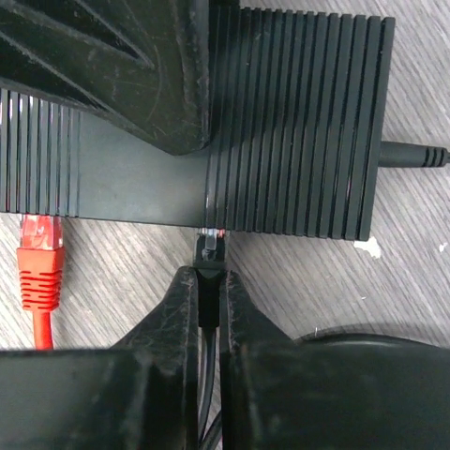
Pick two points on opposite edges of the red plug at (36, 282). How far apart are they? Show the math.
Real size ≈ 1.2 cm
Opposite edges: (21, 282), (60, 282)
Apparent size = 60 − 21 = 39 px
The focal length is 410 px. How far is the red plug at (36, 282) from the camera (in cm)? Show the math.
Distance = focal length × real size ÷ apparent size = 410 × 1.2 ÷ 39 = 12.6 cm
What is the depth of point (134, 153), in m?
0.120
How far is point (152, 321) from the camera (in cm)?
9.4
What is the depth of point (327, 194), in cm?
12.0
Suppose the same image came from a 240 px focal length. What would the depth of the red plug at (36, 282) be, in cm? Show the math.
Distance = focal length × real size ÷ apparent size = 240 × 1.2 ÷ 39 = 7.4 cm
